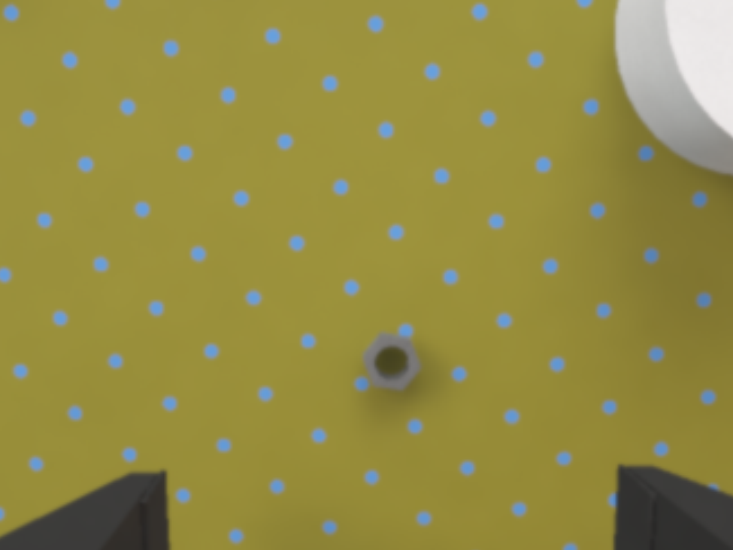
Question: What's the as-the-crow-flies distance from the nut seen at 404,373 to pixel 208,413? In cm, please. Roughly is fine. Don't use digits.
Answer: four centimetres

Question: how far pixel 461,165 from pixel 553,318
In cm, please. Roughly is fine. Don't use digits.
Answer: three centimetres

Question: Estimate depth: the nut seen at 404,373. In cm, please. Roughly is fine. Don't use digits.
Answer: fifteen centimetres

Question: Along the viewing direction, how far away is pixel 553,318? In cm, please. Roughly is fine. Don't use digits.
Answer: fifteen centimetres

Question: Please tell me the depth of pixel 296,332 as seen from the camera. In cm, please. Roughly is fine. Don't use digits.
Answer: fifteen centimetres

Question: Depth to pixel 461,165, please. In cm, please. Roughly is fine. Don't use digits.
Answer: fifteen centimetres

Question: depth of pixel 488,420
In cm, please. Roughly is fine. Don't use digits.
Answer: fifteen centimetres

